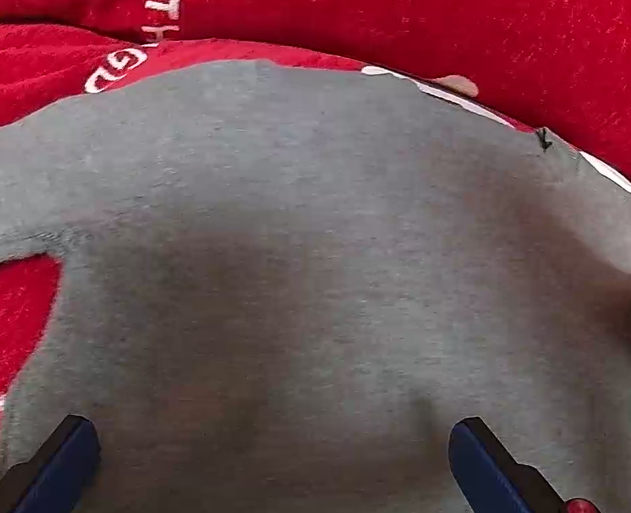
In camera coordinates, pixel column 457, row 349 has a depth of 15.1 centimetres.
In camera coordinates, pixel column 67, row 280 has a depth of 12.6 centimetres.
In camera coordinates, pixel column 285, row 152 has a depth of 19.9 centimetres.
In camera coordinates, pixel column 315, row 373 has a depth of 13.1 centimetres.
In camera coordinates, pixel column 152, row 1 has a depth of 28.5 centimetres.
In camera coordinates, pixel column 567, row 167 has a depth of 28.1 centimetres.
